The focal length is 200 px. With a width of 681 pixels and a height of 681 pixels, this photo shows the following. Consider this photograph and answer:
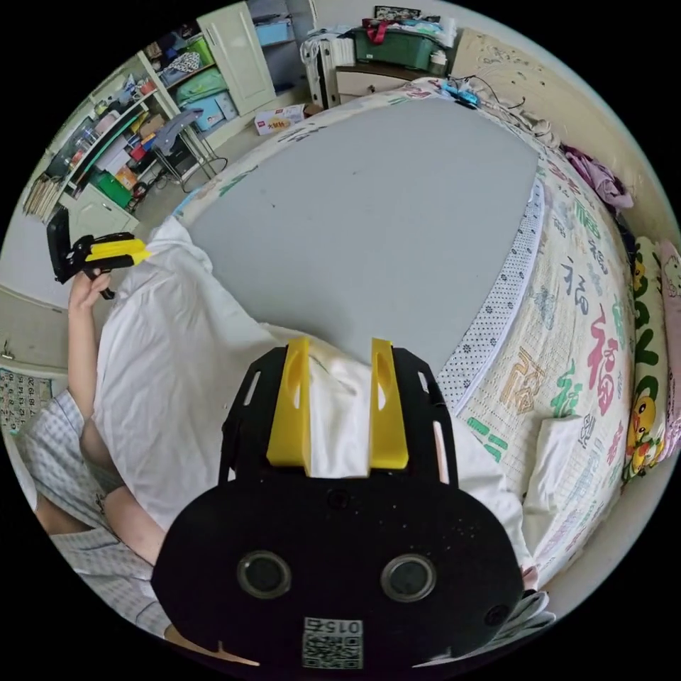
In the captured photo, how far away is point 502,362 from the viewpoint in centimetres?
26.0

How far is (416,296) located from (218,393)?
1.052 ft

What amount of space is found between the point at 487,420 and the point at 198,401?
1.486 ft

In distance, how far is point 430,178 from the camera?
311mm

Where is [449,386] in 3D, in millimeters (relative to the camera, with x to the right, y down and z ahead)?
(160, 56, 259)

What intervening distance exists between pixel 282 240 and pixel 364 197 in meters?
0.171

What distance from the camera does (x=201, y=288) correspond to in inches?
11.39

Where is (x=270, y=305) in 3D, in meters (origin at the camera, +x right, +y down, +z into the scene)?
(-0.099, -0.061, 0.286)

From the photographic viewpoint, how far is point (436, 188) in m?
0.306

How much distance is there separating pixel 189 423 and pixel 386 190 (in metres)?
0.539

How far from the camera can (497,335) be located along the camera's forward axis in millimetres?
261

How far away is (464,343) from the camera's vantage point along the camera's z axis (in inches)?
10.44

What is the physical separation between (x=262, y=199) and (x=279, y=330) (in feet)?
0.943

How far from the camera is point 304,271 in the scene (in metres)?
0.291

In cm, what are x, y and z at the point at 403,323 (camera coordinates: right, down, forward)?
(9.4, -3.3, 27.4)

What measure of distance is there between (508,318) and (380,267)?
0.763 ft

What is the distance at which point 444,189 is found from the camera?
304 millimetres

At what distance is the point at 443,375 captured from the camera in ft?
0.862
